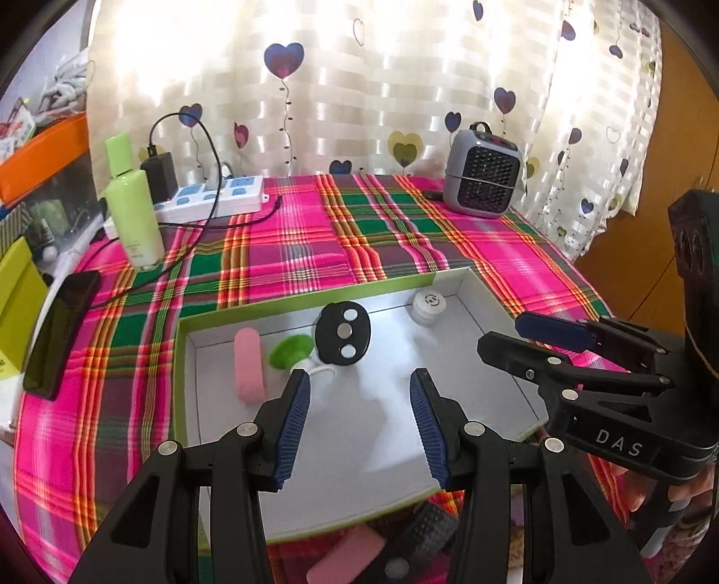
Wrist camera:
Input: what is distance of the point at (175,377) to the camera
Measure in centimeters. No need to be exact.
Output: 13
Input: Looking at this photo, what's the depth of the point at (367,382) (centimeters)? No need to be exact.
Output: 19
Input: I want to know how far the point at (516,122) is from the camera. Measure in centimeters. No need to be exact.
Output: 43
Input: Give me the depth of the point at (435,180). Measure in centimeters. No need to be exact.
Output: 48
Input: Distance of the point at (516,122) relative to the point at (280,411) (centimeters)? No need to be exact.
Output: 66
